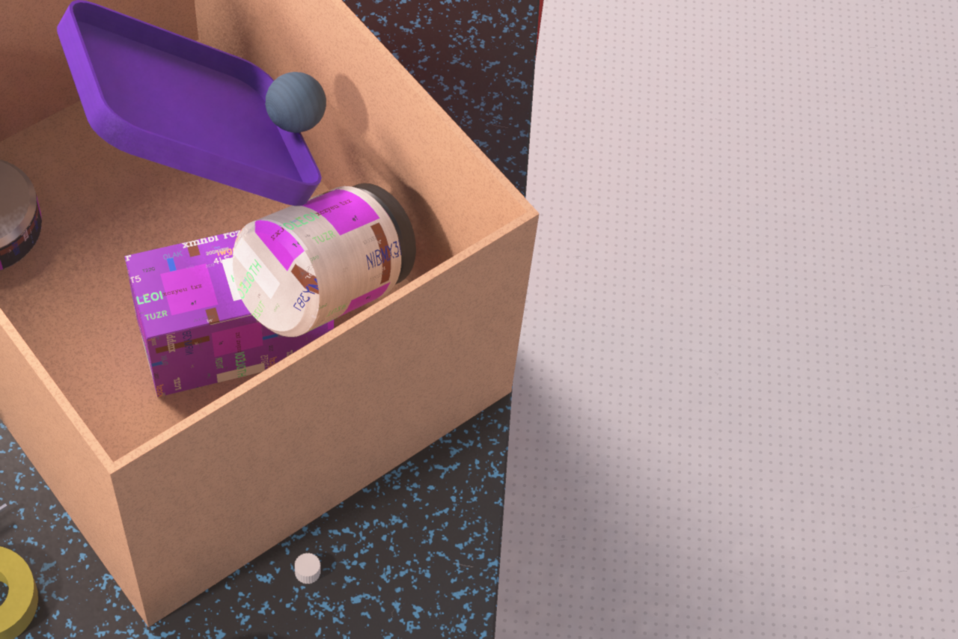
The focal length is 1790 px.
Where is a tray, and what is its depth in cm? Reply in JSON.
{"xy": [182, 104], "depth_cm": 115.0}
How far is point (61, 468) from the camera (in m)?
1.110
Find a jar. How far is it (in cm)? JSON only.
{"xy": [322, 257], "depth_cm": 111.5}
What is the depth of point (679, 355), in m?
2.174
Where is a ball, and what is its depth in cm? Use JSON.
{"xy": [296, 102], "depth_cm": 115.4}
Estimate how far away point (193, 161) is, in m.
1.084
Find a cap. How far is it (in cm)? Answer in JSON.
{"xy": [307, 568], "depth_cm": 117.4}
